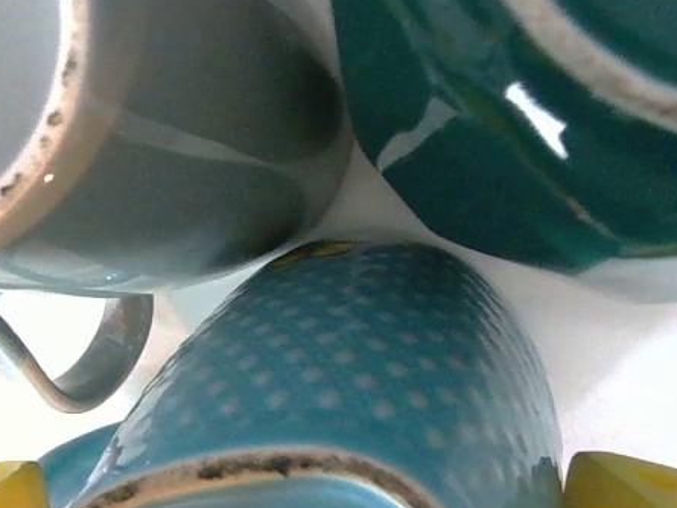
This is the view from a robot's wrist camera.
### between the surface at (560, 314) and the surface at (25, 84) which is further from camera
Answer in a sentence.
The surface at (560, 314) is farther.

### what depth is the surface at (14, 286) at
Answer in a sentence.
Its depth is about 7.9 centimeters.

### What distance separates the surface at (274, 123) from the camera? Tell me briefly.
About 9.9 centimeters from the camera.

